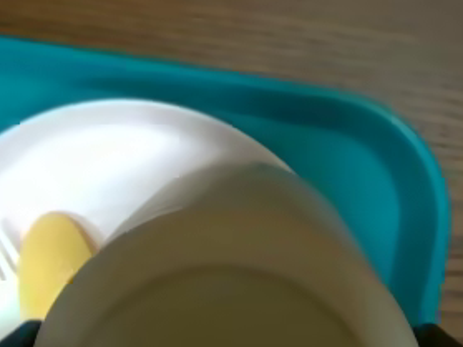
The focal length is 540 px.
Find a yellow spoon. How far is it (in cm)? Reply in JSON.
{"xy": [57, 248], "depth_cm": 21.8}
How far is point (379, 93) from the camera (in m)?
0.219
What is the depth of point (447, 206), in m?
0.198
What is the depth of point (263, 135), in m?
0.220
